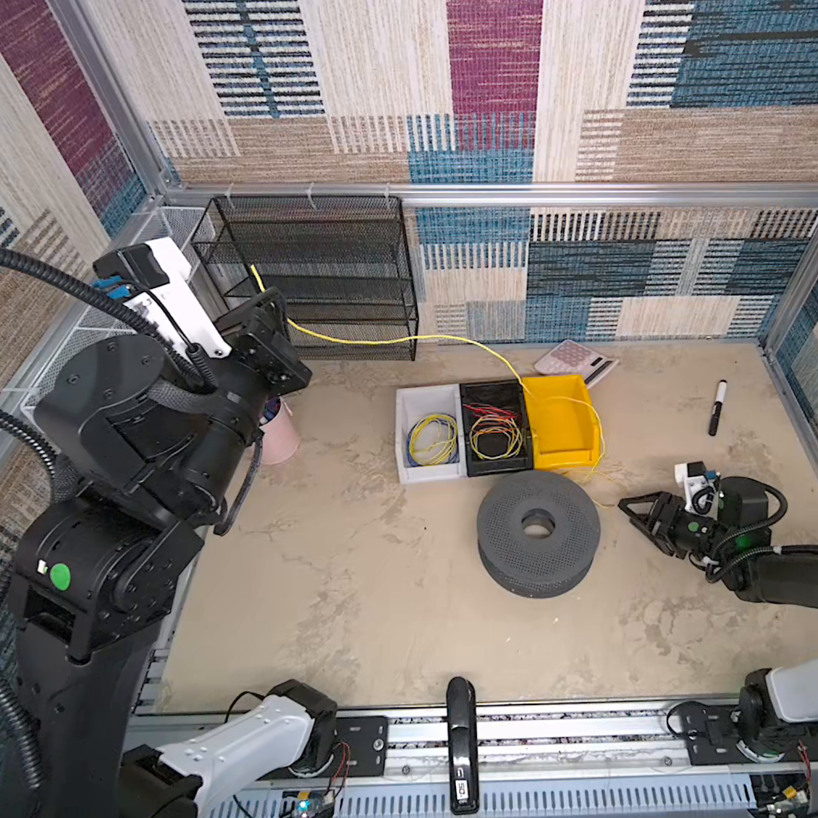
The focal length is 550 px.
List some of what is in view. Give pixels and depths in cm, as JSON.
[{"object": "blue cable in white bin", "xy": [433, 441], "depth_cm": 101.0}, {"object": "yellow cable in black bin", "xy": [515, 437], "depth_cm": 103.3}, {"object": "yellow plastic bin", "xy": [557, 437], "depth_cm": 106.7}, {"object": "black plastic bin", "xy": [494, 415], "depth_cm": 101.1}, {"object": "yellow cable in white bin", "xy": [433, 441], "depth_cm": 101.0}, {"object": "grey perforated cable spool", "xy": [559, 559], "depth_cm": 84.9}]
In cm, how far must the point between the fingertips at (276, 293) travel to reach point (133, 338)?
18.3
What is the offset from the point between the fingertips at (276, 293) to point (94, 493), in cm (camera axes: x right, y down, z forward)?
-6.5, 15.5, -13.5
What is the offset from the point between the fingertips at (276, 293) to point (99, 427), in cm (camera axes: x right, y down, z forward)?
-1.4, 10.9, -20.2
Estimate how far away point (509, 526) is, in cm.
88.4
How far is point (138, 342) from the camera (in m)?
0.315
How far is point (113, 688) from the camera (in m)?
0.340
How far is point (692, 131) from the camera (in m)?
0.916
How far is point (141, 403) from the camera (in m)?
0.295
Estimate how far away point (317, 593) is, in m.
0.880
